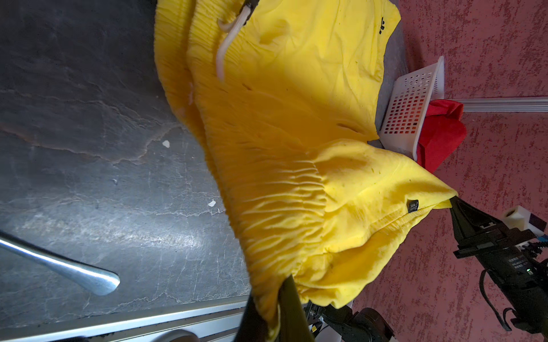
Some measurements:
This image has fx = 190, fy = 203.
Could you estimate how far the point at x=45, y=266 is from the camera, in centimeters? 13.8 cm
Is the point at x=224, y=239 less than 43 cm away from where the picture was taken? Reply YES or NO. YES
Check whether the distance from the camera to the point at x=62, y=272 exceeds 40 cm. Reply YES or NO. NO
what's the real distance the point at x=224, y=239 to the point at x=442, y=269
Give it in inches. 30.1 in
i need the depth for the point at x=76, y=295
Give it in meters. 0.153 m
